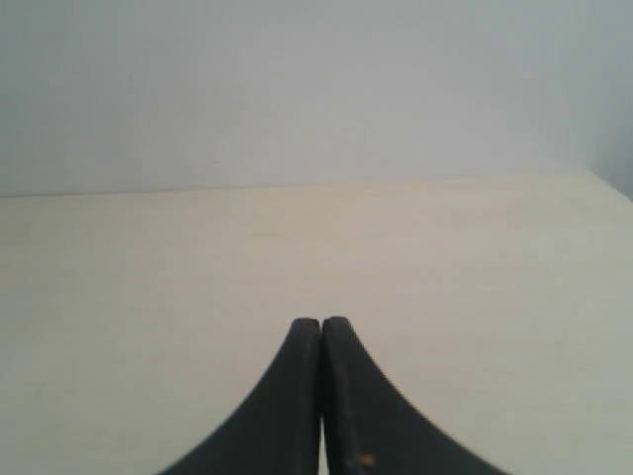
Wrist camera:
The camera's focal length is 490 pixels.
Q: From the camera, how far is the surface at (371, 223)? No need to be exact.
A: 60cm
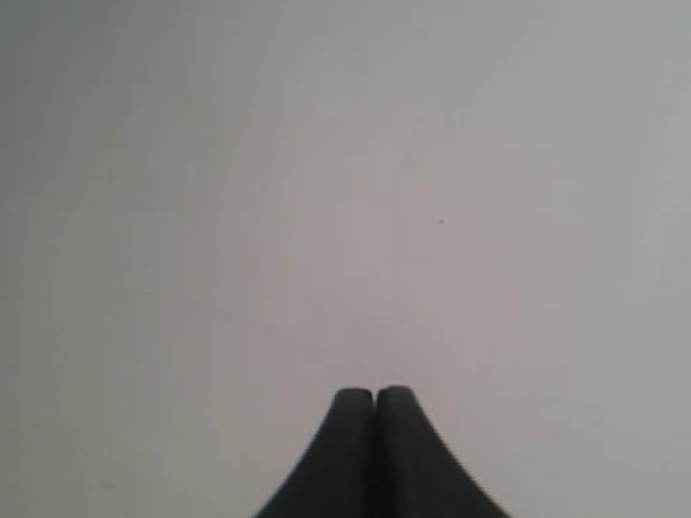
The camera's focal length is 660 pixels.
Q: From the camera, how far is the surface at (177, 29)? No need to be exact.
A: 73cm
